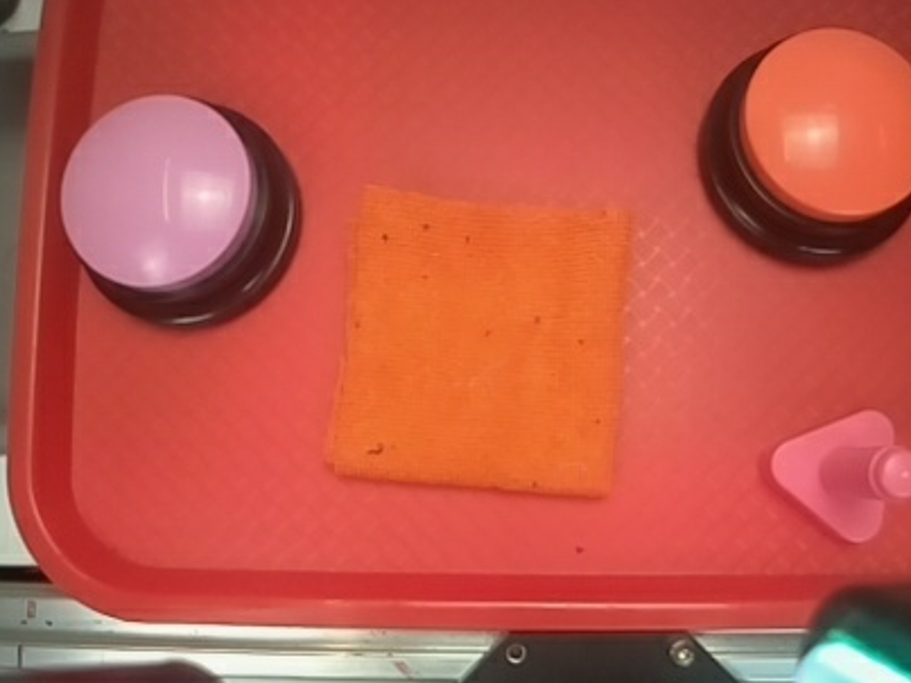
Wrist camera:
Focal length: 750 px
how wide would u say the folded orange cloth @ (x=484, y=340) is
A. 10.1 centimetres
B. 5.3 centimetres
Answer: A. 10.1 centimetres
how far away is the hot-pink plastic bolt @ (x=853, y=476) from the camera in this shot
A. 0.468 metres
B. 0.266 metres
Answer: B. 0.266 metres
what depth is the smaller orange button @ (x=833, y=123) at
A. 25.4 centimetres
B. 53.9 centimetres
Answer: A. 25.4 centimetres
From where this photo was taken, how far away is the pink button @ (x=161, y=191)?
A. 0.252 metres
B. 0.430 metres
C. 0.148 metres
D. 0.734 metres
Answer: A. 0.252 metres
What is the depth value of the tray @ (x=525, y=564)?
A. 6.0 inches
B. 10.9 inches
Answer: B. 10.9 inches
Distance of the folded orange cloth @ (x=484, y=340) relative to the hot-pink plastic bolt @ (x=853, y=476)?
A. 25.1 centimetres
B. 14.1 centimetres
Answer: B. 14.1 centimetres
